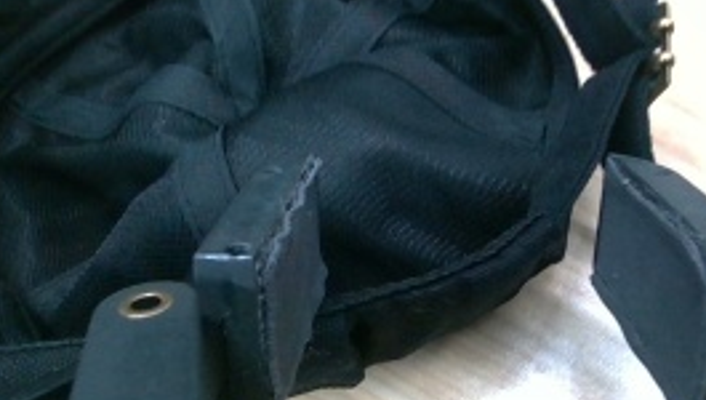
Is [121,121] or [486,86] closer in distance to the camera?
[486,86]

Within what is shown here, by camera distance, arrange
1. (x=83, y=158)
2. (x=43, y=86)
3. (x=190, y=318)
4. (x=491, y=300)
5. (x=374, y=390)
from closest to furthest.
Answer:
1. (x=190, y=318)
2. (x=491, y=300)
3. (x=374, y=390)
4. (x=83, y=158)
5. (x=43, y=86)

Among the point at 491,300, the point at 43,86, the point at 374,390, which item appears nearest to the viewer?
the point at 491,300

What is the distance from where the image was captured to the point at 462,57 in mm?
163

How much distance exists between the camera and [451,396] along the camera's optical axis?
135 mm

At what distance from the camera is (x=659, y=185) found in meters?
0.082

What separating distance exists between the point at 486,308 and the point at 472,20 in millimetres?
89

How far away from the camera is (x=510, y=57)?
0.162 meters

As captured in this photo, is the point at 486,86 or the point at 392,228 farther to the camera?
the point at 486,86

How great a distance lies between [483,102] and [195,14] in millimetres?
104

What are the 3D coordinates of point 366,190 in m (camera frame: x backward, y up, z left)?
(-0.124, 0.002, -0.003)

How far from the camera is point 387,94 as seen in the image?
0.485 ft

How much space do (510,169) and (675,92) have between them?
0.232ft

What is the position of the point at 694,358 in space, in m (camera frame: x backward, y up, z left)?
(-0.070, -0.020, -0.043)

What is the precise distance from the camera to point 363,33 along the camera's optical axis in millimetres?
174

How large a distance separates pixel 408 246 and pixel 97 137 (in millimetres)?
109

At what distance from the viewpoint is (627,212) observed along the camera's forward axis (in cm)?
8.4

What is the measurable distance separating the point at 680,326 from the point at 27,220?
0.552 ft

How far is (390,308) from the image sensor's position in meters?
0.101

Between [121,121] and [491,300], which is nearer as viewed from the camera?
[491,300]

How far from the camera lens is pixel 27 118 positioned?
0.192 m

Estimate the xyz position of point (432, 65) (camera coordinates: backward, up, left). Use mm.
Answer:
(-158, 38, -23)

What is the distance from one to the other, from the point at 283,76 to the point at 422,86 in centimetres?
4.7
